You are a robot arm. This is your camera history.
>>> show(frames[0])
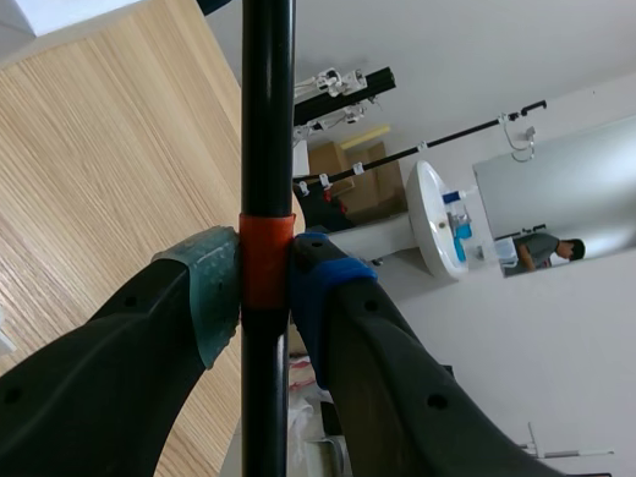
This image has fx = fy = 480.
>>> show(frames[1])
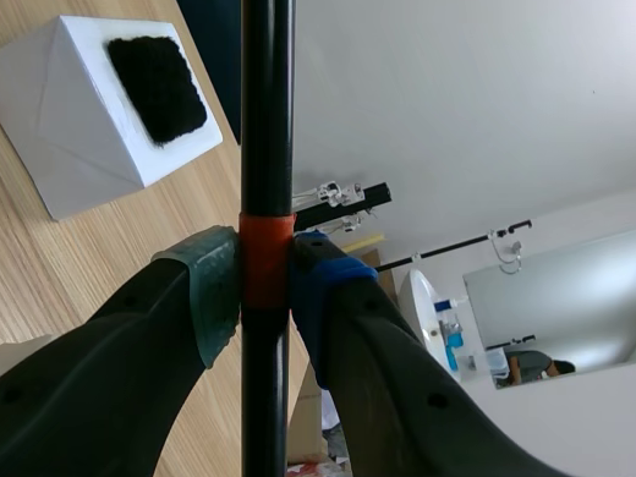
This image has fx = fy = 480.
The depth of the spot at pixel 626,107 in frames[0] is 2.24 meters.
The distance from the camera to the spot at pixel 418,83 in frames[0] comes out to 2.10 meters.
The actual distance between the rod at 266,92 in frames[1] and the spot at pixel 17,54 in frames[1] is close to 0.26 meters.
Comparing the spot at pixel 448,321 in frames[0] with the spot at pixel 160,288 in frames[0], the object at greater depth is the spot at pixel 448,321 in frames[0].
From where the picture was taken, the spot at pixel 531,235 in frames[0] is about 2.31 meters away.
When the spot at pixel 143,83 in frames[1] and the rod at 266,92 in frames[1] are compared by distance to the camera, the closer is the rod at 266,92 in frames[1].
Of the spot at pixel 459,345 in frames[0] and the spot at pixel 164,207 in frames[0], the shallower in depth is the spot at pixel 164,207 in frames[0].
